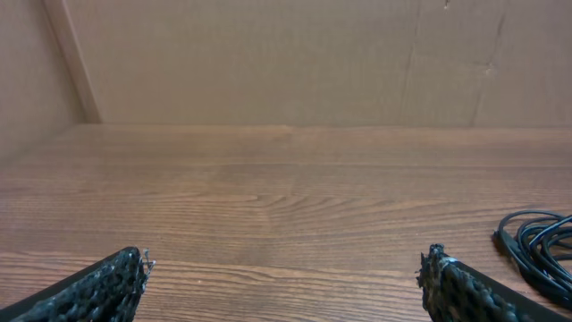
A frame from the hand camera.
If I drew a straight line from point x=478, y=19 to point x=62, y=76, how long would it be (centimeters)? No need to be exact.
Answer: 84
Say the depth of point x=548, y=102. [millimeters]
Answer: 552
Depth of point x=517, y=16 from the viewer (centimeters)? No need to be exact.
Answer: 49
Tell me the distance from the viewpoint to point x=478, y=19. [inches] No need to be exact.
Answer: 20
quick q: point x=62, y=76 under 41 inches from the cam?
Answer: Yep.
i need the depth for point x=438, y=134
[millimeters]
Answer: 561
